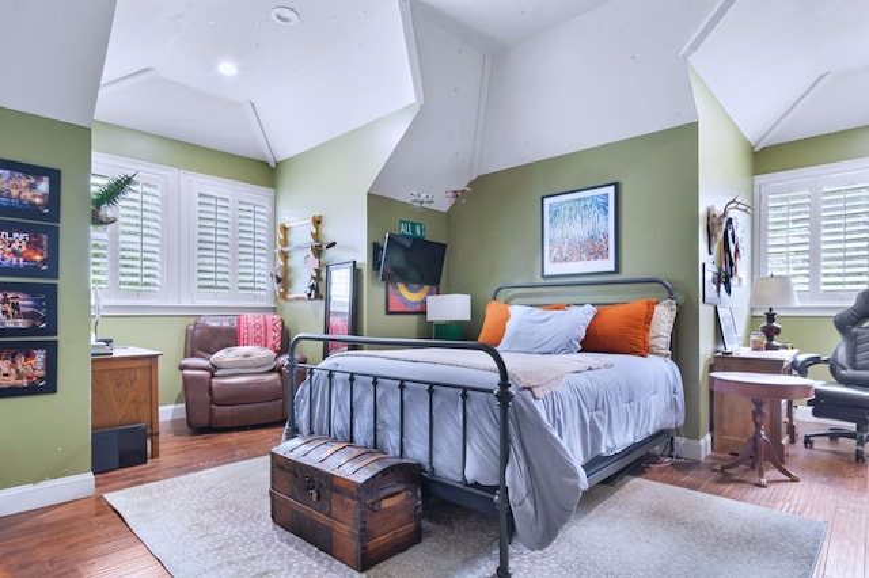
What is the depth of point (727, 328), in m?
3.78
